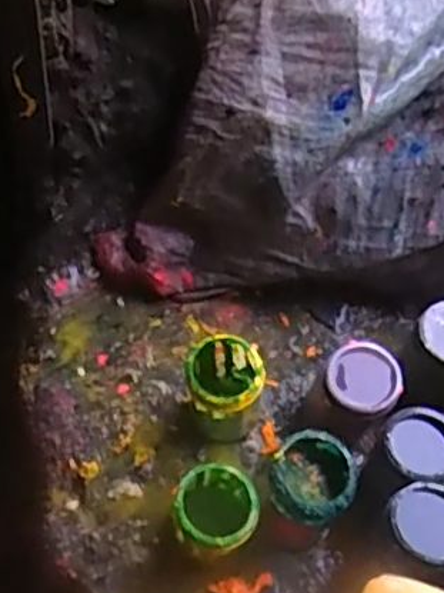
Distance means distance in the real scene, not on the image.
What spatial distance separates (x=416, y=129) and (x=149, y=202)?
392mm

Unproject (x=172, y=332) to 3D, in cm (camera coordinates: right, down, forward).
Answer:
(-7.5, 5.3, 116.7)

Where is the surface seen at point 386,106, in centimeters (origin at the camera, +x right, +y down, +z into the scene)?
(21.7, -25.3, 108.4)

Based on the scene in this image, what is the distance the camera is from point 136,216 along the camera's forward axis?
3.960 feet

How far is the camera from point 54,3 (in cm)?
117.8

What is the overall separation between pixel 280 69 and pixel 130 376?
47.2 centimetres

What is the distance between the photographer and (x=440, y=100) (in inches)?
42.70

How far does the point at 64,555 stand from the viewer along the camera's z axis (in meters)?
0.995

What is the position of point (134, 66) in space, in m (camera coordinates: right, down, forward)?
(-0.146, -0.379, 1.310)

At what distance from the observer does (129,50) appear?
1.305 metres

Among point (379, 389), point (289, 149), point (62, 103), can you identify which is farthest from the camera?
point (62, 103)

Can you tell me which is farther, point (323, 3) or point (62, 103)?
point (62, 103)

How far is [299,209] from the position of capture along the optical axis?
1.101 meters

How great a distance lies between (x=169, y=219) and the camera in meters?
1.185

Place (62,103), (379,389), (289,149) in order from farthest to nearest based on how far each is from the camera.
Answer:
(62,103) → (289,149) → (379,389)

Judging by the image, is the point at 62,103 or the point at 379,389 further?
the point at 62,103

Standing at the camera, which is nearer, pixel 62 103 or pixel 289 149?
pixel 289 149

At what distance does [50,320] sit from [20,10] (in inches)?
17.27

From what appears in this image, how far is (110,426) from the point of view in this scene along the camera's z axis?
42.65 inches

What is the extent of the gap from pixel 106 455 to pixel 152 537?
12.8cm

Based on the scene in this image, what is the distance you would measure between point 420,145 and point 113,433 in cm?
56.7

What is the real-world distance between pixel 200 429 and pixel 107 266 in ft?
0.962

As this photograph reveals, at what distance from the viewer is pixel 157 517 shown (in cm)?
101.8
